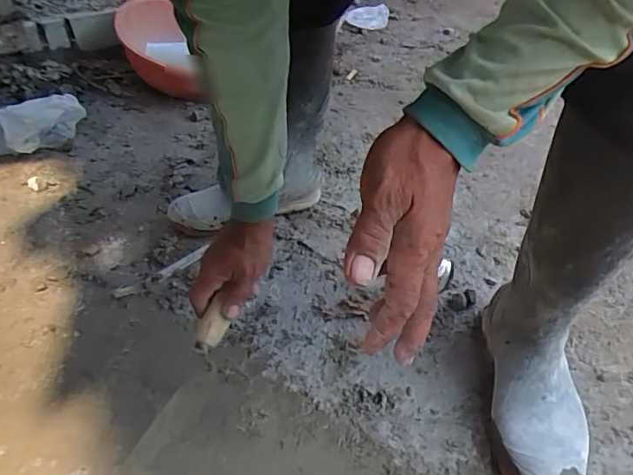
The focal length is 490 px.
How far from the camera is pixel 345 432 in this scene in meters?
0.614

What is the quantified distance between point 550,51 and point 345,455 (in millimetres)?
488

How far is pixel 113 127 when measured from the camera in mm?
1187

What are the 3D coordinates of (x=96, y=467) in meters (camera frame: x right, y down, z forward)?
(-0.261, 0.273, 0.576)

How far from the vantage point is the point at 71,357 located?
0.687 metres

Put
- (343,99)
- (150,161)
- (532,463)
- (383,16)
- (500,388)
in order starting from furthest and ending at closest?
(383,16)
(343,99)
(150,161)
(500,388)
(532,463)

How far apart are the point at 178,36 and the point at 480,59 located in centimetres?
122.9

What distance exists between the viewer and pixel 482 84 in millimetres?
303

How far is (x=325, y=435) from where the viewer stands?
24.09 inches

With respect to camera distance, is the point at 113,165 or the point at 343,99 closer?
the point at 113,165

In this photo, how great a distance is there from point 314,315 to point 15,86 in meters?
1.168

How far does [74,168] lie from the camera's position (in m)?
1.049

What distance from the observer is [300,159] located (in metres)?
0.848

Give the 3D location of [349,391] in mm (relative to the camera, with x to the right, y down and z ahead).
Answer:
(43, 204, 653)

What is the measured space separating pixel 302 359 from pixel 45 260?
47.6 centimetres

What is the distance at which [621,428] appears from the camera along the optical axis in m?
0.600

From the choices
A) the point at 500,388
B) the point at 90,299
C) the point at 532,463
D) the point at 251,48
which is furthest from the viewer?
the point at 90,299

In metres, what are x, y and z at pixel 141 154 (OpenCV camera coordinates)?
(-0.392, -0.185, 1.089)

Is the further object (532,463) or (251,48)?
(532,463)

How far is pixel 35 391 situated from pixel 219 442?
10.64 inches

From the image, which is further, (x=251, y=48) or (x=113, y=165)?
(x=113, y=165)

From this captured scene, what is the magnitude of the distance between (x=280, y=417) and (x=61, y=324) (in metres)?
0.359

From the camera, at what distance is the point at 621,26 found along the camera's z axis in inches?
11.55
